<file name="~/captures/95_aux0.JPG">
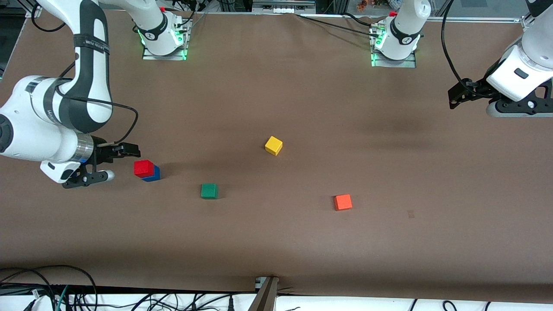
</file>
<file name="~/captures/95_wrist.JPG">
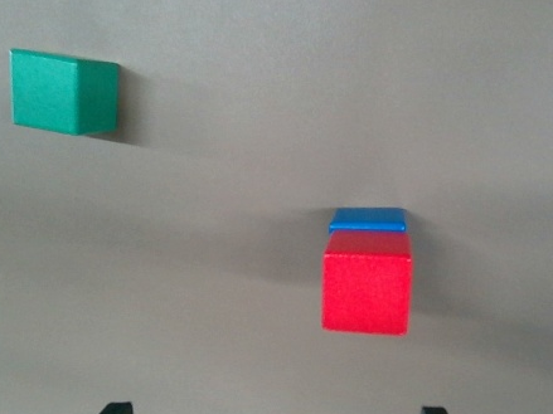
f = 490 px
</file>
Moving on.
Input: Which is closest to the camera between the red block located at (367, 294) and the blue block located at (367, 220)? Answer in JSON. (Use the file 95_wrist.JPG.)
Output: {"result": "red block"}
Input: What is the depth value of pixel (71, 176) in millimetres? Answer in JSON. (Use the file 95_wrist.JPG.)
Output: {"result_mm": 404}
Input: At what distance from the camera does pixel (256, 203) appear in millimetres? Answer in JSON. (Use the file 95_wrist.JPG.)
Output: {"result_mm": 373}
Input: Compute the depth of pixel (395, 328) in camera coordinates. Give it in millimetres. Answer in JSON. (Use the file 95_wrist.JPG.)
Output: {"result_mm": 270}
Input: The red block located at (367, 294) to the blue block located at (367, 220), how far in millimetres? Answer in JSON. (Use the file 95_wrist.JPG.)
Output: {"result_mm": 64}
